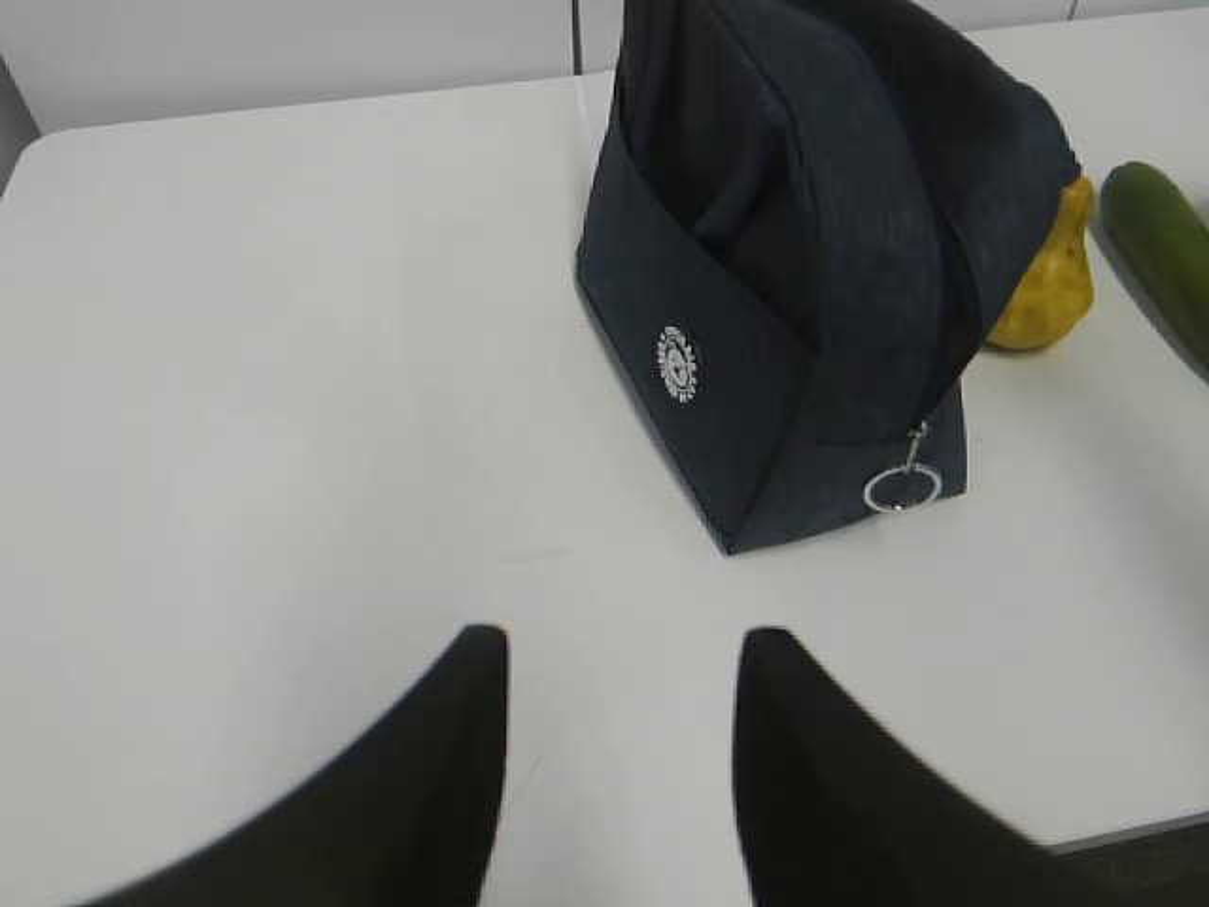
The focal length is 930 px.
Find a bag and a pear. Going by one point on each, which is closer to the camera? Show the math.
Bag: at (813, 265), depth ≈ 27.7 cm
Pear: at (1049, 284), depth ≈ 40.2 cm
Comparison: 27.7 < 40.2
Closer to the camera: bag
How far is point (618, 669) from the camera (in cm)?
33.2
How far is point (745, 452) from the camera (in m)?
0.331
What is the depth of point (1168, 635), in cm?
33.7
